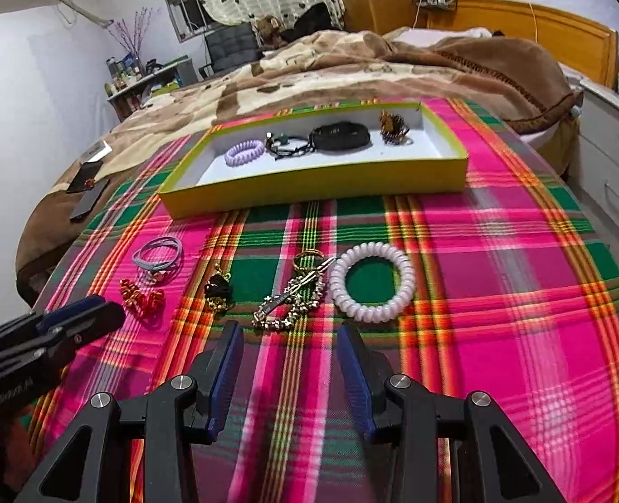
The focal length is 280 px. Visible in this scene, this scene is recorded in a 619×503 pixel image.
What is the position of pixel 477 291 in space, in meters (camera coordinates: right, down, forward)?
(0.102, 0.023, 0.146)

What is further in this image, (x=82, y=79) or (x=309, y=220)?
(x=82, y=79)

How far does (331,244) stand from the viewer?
195 mm

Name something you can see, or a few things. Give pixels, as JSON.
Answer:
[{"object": "coiled white hair tie", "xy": [374, 287]}]

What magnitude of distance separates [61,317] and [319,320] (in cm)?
17.3

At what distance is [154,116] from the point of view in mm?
884

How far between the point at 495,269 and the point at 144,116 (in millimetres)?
1249

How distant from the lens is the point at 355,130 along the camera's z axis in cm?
29.4

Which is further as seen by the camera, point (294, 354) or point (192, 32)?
point (192, 32)

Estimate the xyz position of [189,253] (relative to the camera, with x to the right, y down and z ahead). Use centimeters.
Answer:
(-9.9, 0.1, 21.7)

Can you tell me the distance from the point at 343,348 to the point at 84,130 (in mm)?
2347

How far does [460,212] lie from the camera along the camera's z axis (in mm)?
193

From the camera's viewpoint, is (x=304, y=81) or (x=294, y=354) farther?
(x=304, y=81)

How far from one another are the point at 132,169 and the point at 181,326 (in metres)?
0.623

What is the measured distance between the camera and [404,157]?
0.258 meters

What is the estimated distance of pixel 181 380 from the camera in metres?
0.073

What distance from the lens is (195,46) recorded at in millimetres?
1927

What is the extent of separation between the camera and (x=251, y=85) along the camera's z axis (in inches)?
34.64
